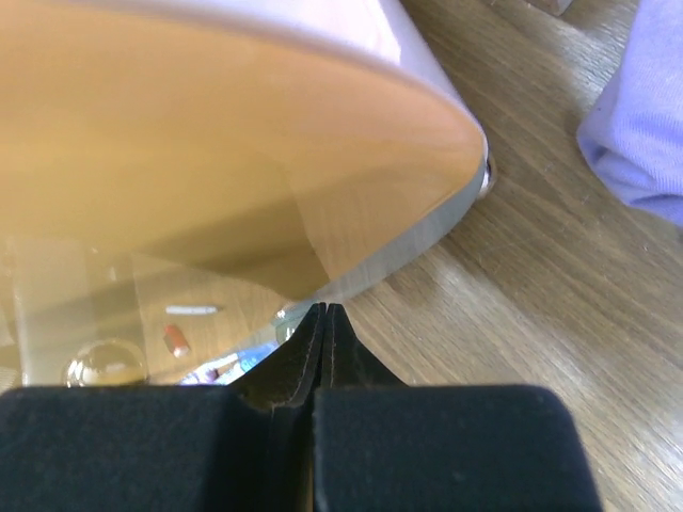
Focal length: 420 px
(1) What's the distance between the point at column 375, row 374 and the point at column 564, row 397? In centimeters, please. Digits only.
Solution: 12.6
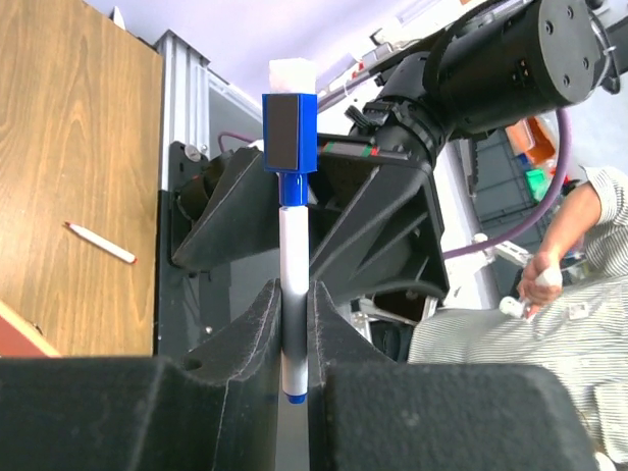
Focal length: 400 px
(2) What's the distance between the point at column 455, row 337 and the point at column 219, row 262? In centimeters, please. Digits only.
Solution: 96.6
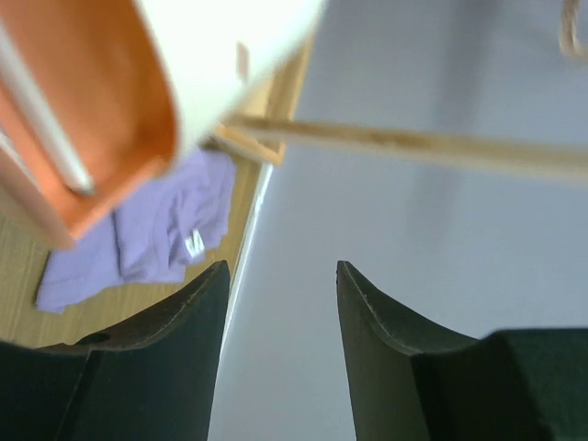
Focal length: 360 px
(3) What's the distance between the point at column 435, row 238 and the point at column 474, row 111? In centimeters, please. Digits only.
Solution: 18.8
